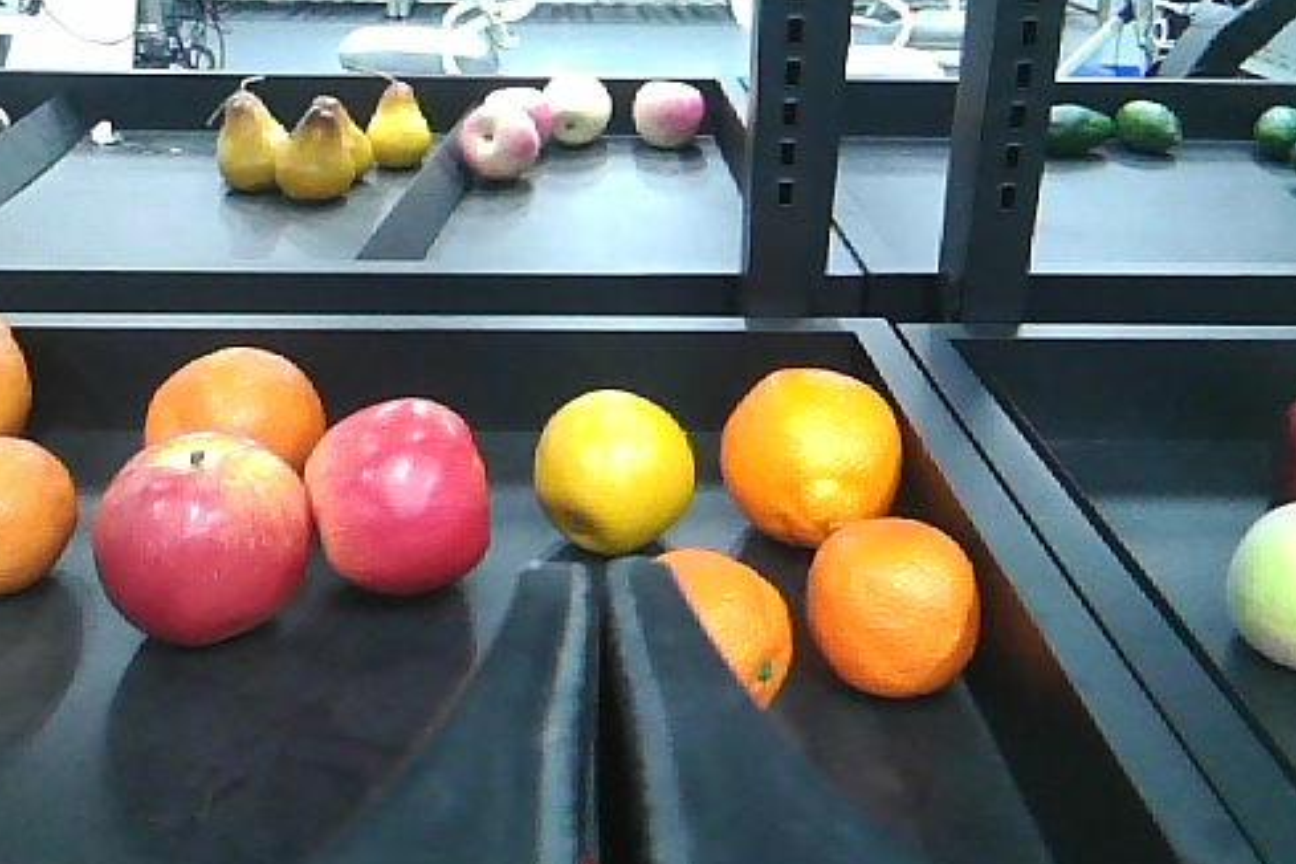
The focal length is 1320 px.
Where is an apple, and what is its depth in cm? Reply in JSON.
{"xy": [202, 526], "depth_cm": 57.0}
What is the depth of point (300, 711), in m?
0.558
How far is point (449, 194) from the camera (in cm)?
126.7
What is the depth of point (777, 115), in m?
0.779
